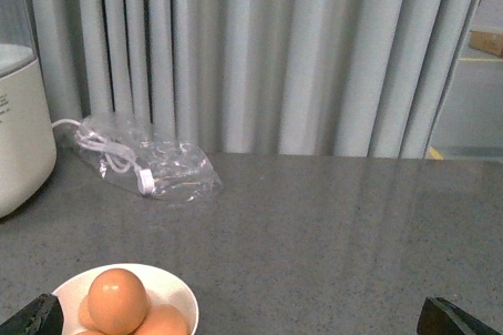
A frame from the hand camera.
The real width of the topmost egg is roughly 1.7 inches.
